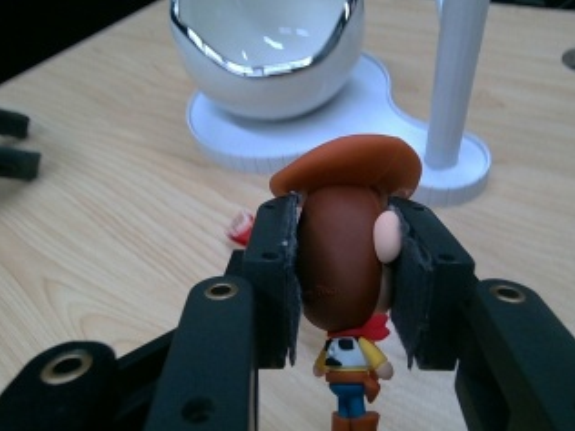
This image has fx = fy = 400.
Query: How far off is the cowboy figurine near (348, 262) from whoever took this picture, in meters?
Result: That's 0.088 m.
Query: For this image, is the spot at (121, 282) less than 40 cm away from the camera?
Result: Yes
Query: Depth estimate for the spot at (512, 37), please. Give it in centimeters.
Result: 35.0 cm.
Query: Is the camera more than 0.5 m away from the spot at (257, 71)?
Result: No
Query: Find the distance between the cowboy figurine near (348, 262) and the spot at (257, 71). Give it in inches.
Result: I get 7.4 in.
